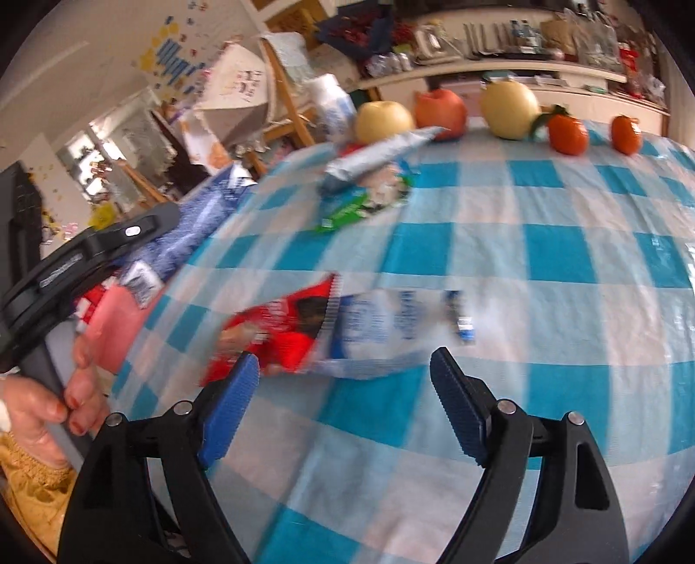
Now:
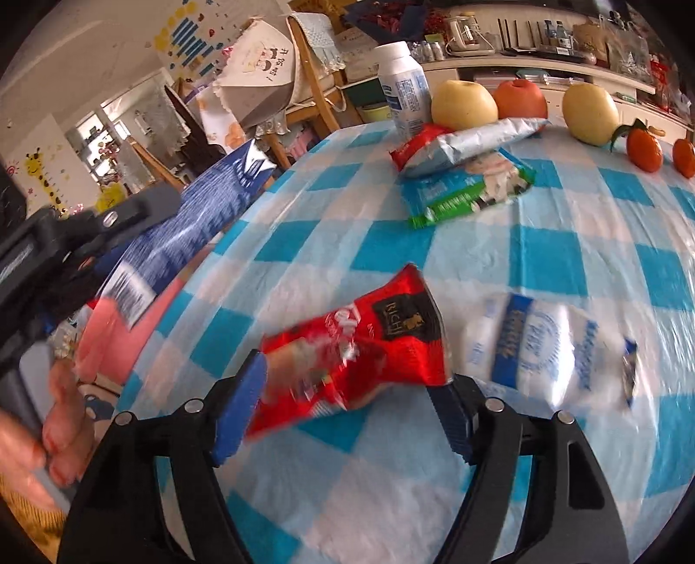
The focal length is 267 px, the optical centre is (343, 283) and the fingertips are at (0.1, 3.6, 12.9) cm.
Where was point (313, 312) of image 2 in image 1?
[246, 303]
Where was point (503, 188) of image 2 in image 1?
[388, 195]
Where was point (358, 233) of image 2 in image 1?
[282, 242]
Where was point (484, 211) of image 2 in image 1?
[376, 215]
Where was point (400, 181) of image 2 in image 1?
[321, 197]
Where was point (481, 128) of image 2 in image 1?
[370, 147]
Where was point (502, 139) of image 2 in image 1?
[389, 154]
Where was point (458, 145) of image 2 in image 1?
[346, 166]
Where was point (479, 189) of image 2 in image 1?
[363, 199]
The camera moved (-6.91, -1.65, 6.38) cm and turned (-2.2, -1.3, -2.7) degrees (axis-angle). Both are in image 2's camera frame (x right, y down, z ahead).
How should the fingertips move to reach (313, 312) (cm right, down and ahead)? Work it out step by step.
Same point in image 1: (246, 303)
Lens distortion: too large to triangulate
Depth ≈ 18.1 cm
Right of the camera = (x - centre x) × depth / focal length = (313 - 343) × 18.1 / 267 = -2.0 cm
Down from the camera = (y - centre y) × depth / focal length = (312 - 283) × 18.1 / 267 = 2.0 cm
Offset = (right, down, depth) - fingertips = (-2.0, 2.0, 18.1) - (0.1, 3.6, 12.9) = (-2.1, -1.6, 5.2) cm
Between the fingers? no
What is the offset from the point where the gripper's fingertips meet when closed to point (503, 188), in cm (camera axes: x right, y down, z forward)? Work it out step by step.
Same point in image 1: (388, 195)
Lens distortion: too large to triangulate
Depth ≈ 16.1 cm
Right of the camera ≈ 11.7 cm
Down from the camera ≈ -6.9 cm
Offset = (right, down, depth) - fingertips = (11.7, -6.9, 16.1) - (0.1, 3.6, 12.9) = (11.6, -10.5, 3.2) cm
Between the fingers? no
